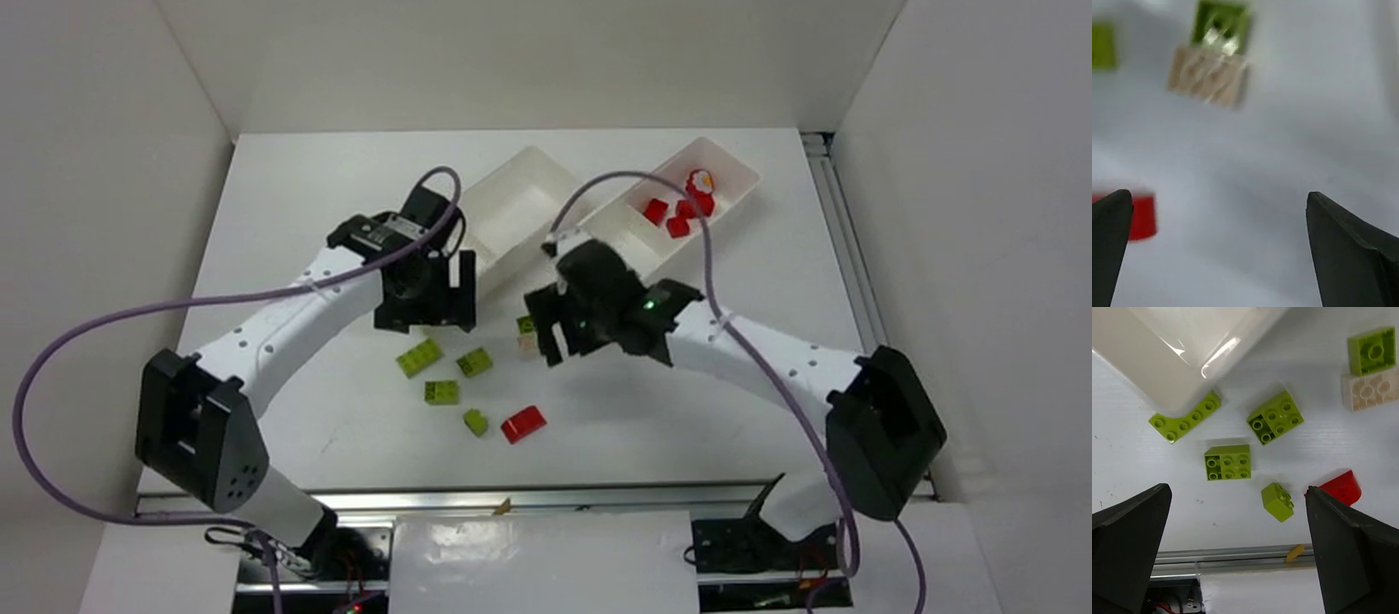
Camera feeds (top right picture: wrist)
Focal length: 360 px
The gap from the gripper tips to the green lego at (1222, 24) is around 0.12 m.
